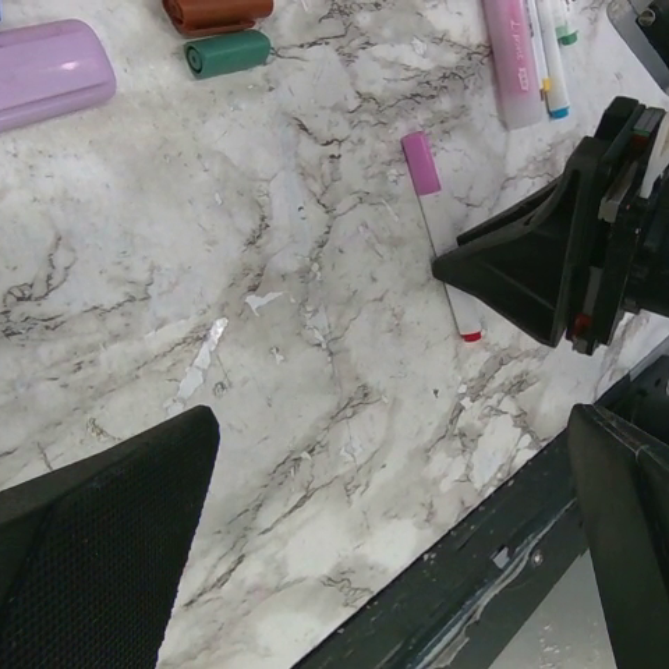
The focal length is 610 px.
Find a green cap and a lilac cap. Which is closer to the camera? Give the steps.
Green cap: at (225, 55), depth ≈ 21.8 cm
Lilac cap: at (31, 73), depth ≈ 16.7 cm
Depths: 16.7 < 21.8
Answer: lilac cap
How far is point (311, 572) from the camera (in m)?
0.292
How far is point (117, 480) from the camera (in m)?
0.099
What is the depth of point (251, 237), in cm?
24.6
